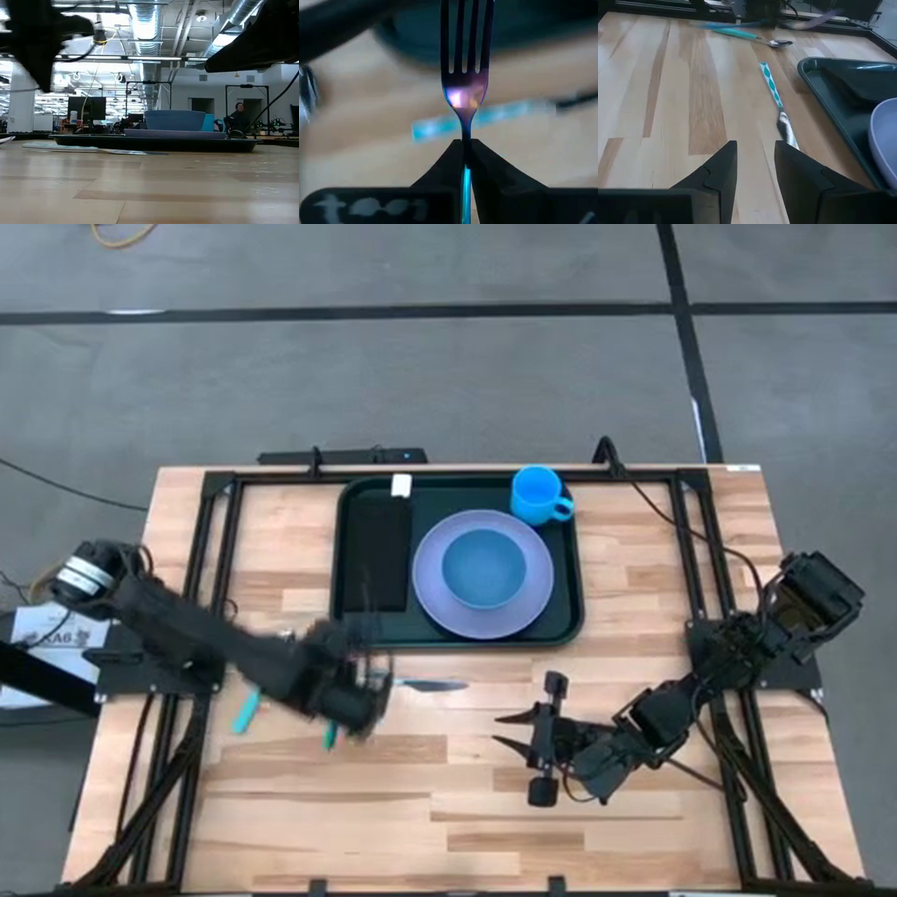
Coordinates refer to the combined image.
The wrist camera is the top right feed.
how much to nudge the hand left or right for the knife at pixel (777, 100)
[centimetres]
Right by 5.1 cm
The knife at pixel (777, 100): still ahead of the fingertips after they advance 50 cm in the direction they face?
No
